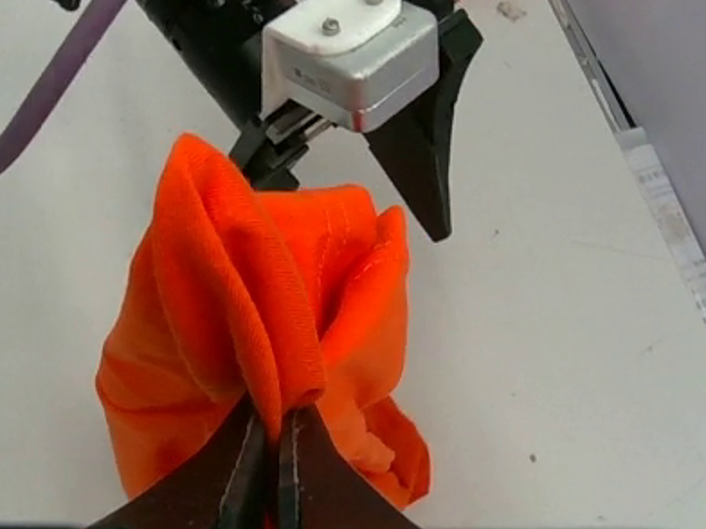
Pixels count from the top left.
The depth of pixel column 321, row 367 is 12.9cm.
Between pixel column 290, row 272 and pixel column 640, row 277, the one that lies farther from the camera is pixel column 640, row 277.
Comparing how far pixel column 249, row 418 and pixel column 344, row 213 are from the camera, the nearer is pixel column 249, row 418.
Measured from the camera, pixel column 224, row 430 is 11.4cm away.
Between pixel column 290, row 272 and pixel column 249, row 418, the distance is 2.8cm.
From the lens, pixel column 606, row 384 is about 63.1cm away.
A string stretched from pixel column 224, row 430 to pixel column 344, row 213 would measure 6.1cm.
